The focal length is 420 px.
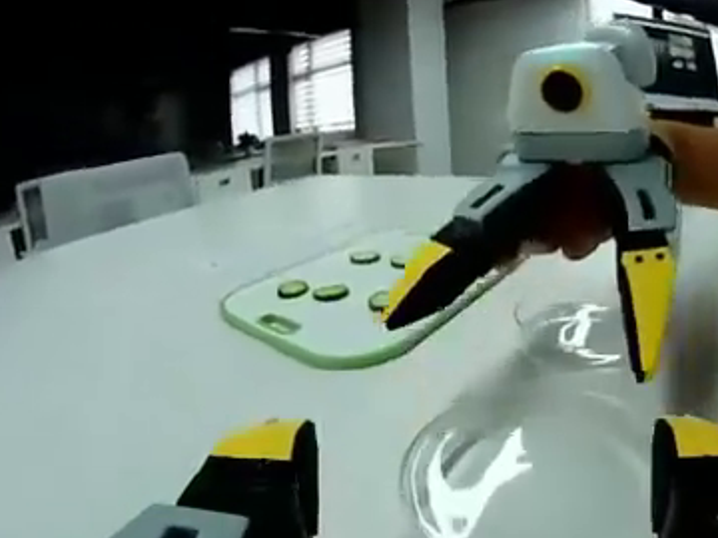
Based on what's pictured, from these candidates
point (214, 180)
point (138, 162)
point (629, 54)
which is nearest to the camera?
point (629, 54)

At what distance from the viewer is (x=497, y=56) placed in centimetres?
450.1

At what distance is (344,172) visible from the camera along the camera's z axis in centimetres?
316.8

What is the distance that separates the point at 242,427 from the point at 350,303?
0.152 metres

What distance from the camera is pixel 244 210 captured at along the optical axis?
0.903 meters

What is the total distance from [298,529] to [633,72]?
0.238 metres

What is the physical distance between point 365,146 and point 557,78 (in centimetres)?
326.0

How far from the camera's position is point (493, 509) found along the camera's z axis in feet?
0.454

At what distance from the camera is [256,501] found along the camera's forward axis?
0.258 ft

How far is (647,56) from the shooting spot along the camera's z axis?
6.39 inches

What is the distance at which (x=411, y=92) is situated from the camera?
4151 millimetres

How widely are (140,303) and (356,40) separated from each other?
4.854 m

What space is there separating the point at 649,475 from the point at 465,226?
148mm

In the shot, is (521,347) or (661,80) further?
(661,80)

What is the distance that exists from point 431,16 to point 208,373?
4933mm

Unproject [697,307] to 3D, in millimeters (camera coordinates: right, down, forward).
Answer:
(238, 36, 232)

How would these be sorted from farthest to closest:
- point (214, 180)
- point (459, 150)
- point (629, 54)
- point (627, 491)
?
1. point (459, 150)
2. point (214, 180)
3. point (629, 54)
4. point (627, 491)

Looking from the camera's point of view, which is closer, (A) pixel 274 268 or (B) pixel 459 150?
(A) pixel 274 268

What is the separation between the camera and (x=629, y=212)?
15.6 cm

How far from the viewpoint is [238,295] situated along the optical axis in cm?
38.6

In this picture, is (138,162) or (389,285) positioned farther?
(138,162)

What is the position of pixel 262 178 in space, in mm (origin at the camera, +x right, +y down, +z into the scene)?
(-700, -606, 2877)

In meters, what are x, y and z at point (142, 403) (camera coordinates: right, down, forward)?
(-0.145, 0.087, 0.237)
